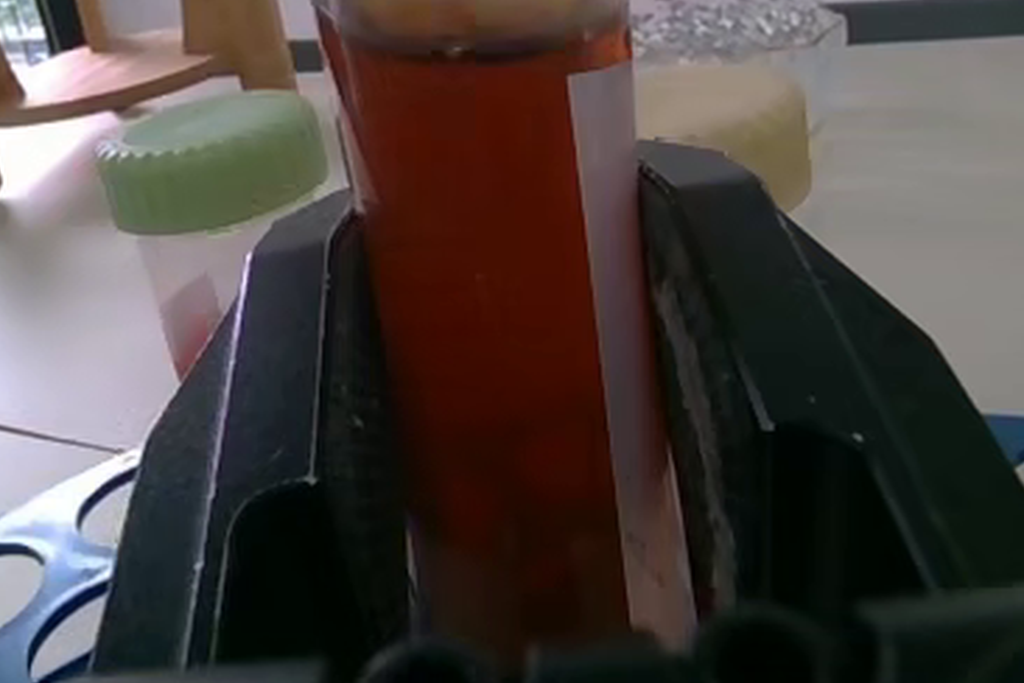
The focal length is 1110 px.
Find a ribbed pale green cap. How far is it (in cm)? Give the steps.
Position in the image: (208, 163)
Edges: (105, 185), (322, 141)
Size in pixels = sqrt((322 - 105)^2 + (185 - 141)^2) = 221 px
Actual size: about 3.4 cm
Distance from the camera = focal length * actual size / size in pixels = 1110 * 3.4 / 221 = 17.1 cm
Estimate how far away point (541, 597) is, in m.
0.087
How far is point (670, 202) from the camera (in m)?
0.080
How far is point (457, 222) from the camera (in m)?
0.080
